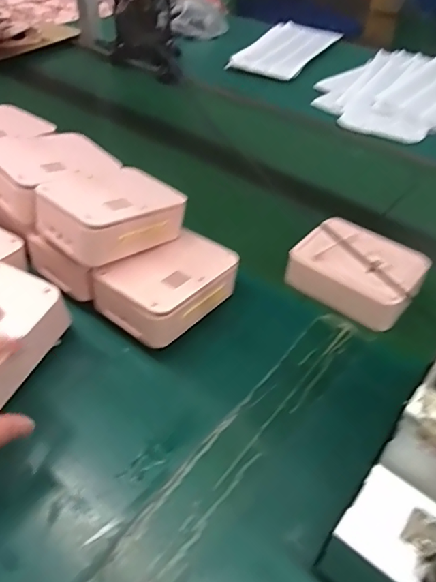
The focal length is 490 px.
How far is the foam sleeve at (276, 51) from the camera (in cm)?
110.6
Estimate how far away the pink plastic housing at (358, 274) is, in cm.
54.7
